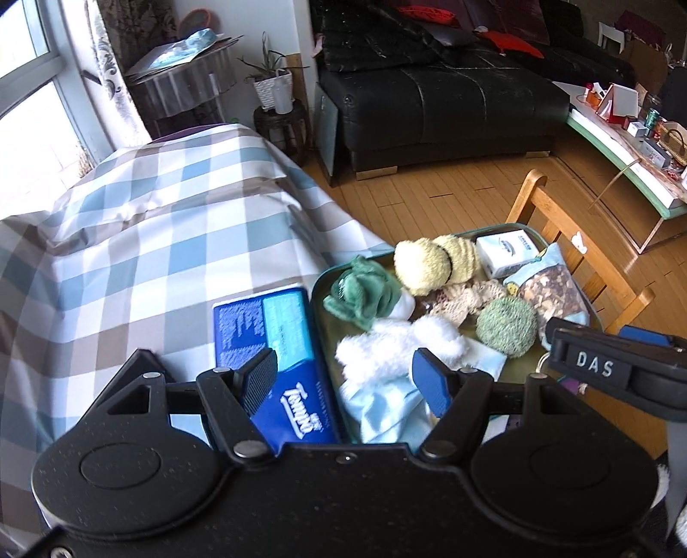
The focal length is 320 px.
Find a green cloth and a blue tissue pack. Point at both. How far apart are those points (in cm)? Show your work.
Green cloth: pixel (365, 296), depth ~ 27.5 cm
Blue tissue pack: pixel (284, 344), depth ~ 26.2 cm
Offset in the image plane ~ 7.9 cm
Depth offset = 27.5 - 26.2 = 1.3 cm
Total distance = sqrt(offset in the image plane**2 + depth offset**2) = sqrt(7.9**2 + 1.3**2) = 8.0 cm
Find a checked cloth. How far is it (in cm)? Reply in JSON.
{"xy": [129, 241], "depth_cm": 42.6}
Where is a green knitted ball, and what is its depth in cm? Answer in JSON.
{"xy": [507, 326], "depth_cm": 26.2}
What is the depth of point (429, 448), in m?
0.060
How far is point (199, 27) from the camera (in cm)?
72.8
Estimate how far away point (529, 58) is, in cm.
127.4
